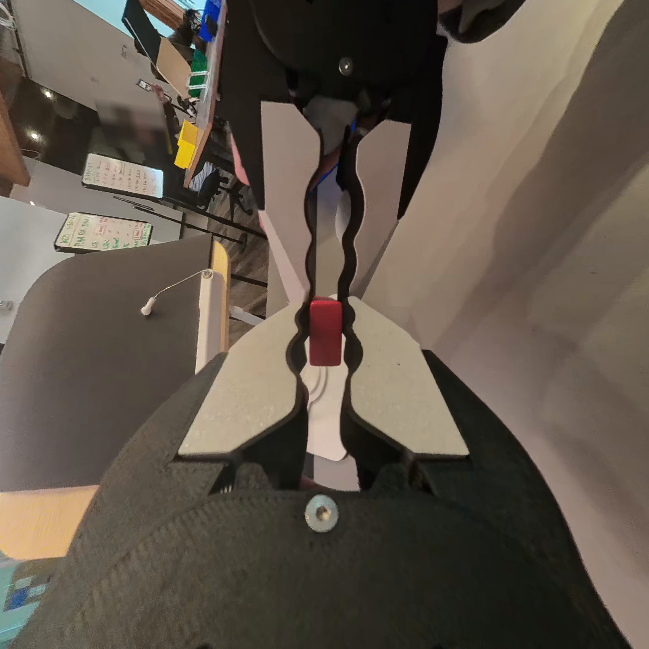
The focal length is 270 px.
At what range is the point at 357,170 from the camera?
0.125m

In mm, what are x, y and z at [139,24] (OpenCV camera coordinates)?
(-1184, -1923, 1745)

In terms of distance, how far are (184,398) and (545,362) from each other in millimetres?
235

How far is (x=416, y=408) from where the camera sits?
0.073 metres

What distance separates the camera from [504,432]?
2.64 inches

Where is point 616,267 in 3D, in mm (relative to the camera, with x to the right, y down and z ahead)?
(190, -37, 177)

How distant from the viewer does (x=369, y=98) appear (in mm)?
115

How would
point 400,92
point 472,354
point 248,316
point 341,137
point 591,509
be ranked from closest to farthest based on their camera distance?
point 400,92 → point 341,137 → point 591,509 → point 472,354 → point 248,316

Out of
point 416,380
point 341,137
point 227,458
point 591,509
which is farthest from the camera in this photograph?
point 591,509

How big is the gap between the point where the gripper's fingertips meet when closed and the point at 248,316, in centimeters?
26.1

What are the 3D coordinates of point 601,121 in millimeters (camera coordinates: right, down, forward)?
(197, -144, 193)

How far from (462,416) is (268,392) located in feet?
0.172

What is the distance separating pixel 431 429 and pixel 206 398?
0.199ft

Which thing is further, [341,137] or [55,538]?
[55,538]

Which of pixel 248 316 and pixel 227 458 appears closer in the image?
pixel 227 458

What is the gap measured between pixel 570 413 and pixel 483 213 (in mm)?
177

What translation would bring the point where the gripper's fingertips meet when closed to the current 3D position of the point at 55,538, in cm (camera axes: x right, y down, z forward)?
(-25.2, 21.1, 11.3)

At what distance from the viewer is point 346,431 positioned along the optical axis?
7.5 cm

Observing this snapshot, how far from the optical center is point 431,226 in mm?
293

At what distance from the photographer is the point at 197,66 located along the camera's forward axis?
7.416ft

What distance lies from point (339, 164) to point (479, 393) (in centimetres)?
20.8

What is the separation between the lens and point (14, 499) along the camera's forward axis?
0.274 m

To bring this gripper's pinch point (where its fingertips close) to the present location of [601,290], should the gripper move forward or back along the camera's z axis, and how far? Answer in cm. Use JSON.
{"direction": "forward", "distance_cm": 3.8}

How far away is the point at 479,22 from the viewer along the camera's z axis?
7.37 inches

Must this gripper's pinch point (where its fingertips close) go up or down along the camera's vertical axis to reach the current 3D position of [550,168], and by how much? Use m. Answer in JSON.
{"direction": "up", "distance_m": 0.113}

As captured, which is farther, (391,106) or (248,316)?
(248,316)

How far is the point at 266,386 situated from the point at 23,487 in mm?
377
